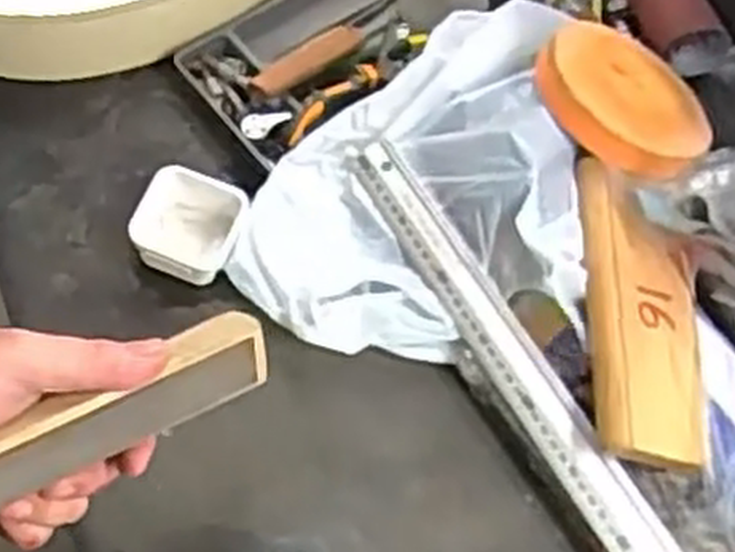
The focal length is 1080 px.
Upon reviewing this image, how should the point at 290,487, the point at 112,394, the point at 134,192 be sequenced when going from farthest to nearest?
the point at 134,192 → the point at 290,487 → the point at 112,394

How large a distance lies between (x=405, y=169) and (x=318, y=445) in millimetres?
209

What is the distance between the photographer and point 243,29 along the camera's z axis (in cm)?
90.5

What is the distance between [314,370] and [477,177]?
0.173m

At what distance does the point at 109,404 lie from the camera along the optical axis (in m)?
0.476

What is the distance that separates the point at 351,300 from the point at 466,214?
0.099 metres

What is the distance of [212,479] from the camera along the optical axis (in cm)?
75.2

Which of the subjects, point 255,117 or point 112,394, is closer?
point 112,394

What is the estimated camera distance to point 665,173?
80.3 cm

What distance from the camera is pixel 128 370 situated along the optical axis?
475mm

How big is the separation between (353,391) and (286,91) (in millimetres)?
245

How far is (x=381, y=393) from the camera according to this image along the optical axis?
787 mm

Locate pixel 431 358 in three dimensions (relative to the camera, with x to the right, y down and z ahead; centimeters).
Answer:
(3.9, 5.6, 79.6)

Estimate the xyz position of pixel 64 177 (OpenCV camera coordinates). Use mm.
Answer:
(-237, -77, 824)

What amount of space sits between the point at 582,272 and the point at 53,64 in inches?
16.80

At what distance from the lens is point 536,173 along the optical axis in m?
0.754

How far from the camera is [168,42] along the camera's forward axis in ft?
2.825

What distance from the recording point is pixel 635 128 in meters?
0.779

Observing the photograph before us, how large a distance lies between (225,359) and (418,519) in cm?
28.0

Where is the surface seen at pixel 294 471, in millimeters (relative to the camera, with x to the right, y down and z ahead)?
(-53, 133, 756)

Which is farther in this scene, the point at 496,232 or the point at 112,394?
the point at 496,232

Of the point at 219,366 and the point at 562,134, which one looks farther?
the point at 562,134

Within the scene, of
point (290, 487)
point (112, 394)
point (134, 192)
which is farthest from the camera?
point (134, 192)
